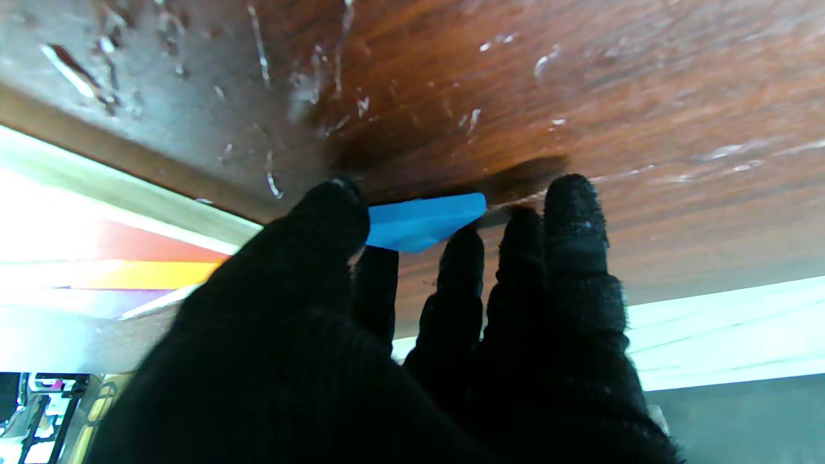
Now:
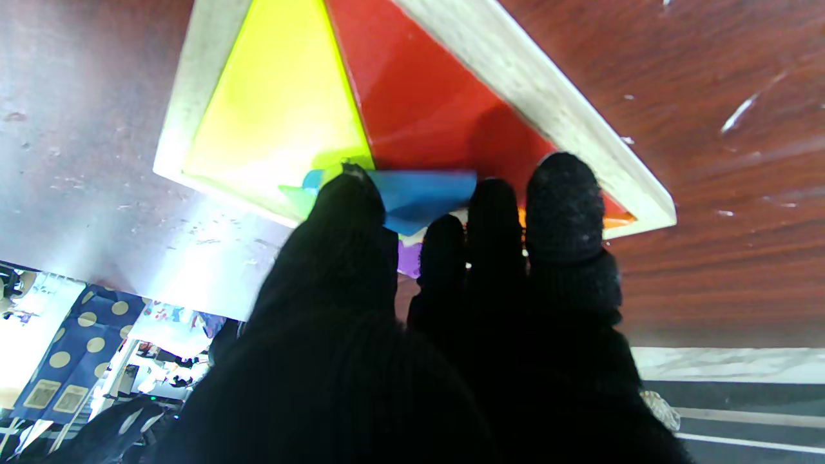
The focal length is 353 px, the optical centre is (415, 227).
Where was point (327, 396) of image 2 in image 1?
on the gripper
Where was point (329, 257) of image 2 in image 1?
on the gripper
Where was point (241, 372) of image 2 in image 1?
on the gripper
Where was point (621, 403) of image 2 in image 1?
on the gripper
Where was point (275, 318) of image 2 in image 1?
on the gripper
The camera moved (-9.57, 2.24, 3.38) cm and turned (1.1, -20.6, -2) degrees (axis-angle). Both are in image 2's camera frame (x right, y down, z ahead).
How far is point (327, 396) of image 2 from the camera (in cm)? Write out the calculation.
In image 1: it moves with the camera, so can't triangulate
Depth by eye ≈ 5.4 cm
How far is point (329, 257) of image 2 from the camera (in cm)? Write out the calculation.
In image 1: it moves with the camera, so can't triangulate
Depth by eye ≈ 7.8 cm
